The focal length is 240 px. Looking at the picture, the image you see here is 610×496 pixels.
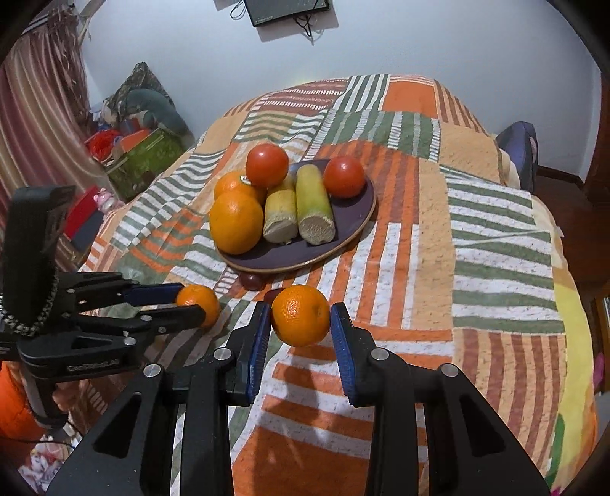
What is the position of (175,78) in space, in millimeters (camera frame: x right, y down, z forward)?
(-807, -1154, 1078)

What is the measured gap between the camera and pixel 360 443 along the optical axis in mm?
102

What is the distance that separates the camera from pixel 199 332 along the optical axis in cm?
19.1

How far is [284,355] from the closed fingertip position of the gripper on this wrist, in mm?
49

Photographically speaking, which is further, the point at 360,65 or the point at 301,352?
the point at 360,65

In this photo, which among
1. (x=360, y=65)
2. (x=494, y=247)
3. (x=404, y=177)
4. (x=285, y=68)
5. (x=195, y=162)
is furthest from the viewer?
(x=285, y=68)

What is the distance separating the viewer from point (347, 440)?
105mm

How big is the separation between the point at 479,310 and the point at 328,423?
14.2cm

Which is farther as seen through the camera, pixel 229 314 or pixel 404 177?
pixel 404 177

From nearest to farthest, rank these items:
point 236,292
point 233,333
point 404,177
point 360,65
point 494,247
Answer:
point 233,333, point 494,247, point 236,292, point 404,177, point 360,65

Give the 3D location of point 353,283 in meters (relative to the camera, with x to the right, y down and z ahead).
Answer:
(0.045, 0.025, 0.188)

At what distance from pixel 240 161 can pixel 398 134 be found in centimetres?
27.9

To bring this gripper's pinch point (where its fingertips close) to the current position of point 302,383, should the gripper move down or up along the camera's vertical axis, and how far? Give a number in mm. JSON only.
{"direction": "down", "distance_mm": 49}

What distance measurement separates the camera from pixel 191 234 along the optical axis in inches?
12.20

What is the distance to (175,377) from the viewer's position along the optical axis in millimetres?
67

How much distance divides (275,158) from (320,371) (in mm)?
203

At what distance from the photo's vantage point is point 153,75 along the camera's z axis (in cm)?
102.7

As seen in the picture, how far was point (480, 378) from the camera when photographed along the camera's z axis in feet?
0.350

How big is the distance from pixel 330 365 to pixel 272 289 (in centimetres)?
9.5

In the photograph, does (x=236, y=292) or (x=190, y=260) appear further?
(x=190, y=260)

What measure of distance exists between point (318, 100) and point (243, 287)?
1.524 ft

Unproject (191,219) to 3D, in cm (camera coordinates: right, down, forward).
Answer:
(-16.9, -5.4, 34.4)

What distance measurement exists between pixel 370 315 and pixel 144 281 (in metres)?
0.285

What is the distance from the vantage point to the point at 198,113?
50.98 inches

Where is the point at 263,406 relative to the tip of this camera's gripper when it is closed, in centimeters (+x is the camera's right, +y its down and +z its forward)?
(-2.5, 6.8, 0.6)

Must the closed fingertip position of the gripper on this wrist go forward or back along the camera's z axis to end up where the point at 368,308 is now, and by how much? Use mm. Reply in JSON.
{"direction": "forward", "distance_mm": 45}

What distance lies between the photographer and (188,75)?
1065mm
